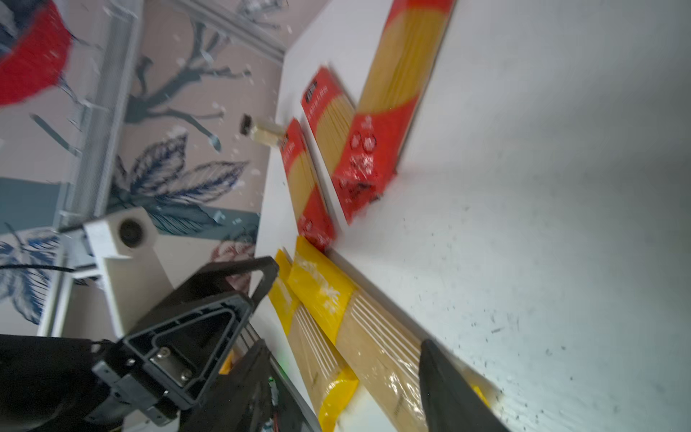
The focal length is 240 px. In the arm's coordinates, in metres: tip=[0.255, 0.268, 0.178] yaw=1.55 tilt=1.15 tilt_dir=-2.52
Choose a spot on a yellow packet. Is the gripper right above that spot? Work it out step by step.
Yellow packet: at (329, 378)
Spot straight below the gripper: (508, 329)
Gap right in the picture ≈ -0.210 m
Gap up in the picture ≈ -0.063 m
Picture right, in the arm's axes = (cos(yaw), sin(yaw)) = (cos(1.55), sin(1.55)) = (0.021, 1.000)
Picture up, in the arm's axes = (-sin(yaw), cos(yaw)) = (-1.000, 0.021)
Move = gap right * picture right + gap up * picture up = -0.210 * (0.021, 1.000) + (-0.063) * (-1.000, 0.021) = (0.059, -0.211) m
Goal = tip + move = (0.255, 0.268) + (0.059, -0.211) = (0.314, 0.057) m
Distance to move = sqrt(0.059^2 + (-0.211)^2) = 0.219 m
Lined up (within 0.02 m)? 0.219 >= 0.02, so no
